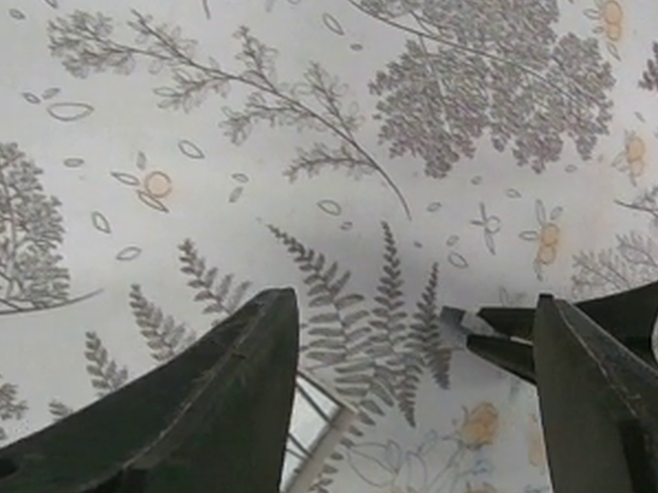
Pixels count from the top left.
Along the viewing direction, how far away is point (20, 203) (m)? 0.238m
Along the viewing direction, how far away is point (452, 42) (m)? 0.303m
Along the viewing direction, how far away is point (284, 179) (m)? 0.278m
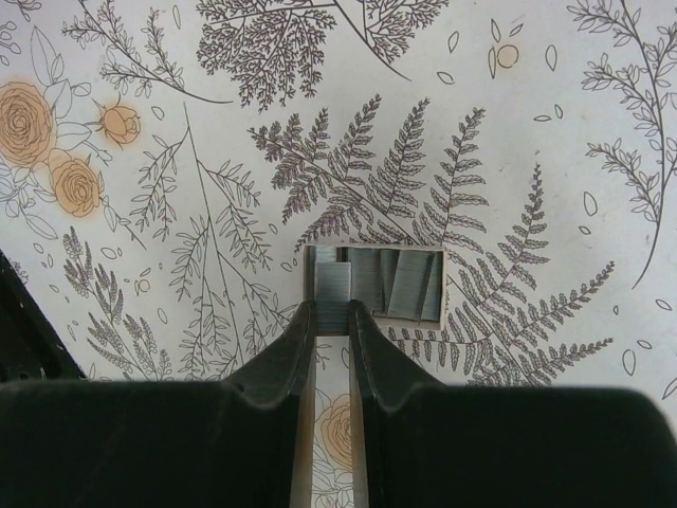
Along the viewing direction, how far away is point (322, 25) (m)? 0.156m
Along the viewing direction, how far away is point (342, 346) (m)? 0.176m
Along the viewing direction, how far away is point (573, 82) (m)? 0.139m
